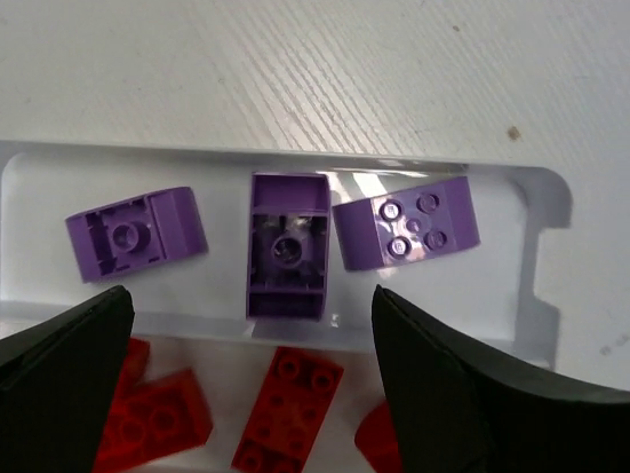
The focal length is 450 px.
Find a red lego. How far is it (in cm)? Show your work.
Pixel: (301, 380)
Endpoints: (255, 404), (318, 429)
Span in pixels = √((318 − 255)² + (429 − 404)²) = 68 px
True span ≈ 3.0 cm
Distance from the camera = focal length × true span / span in pixels = 450 × 3.0 / 68 = 19.9 cm
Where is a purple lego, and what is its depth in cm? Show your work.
Pixel: (124, 237)
Endpoints: (75, 251), (198, 216)
Span in pixels = √((198 − 75)² + (251 − 216)²) = 128 px
True span ≈ 5.9 cm
Distance from the camera = focal length × true span / span in pixels = 450 × 5.9 / 128 = 20.7 cm
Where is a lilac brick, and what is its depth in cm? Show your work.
Pixel: (290, 203)
Endpoints: (285, 318), (291, 175)
Span in pixels = √((291 − 285)² + (318 − 175)²) = 143 px
True span ≈ 5.9 cm
Distance from the camera = focal length × true span / span in pixels = 450 × 5.9 / 143 = 18.6 cm
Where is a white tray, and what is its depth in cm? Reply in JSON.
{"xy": [32, 186], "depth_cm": 22.6}
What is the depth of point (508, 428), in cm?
6.6
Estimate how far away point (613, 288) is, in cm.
20.9
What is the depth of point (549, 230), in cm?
20.9
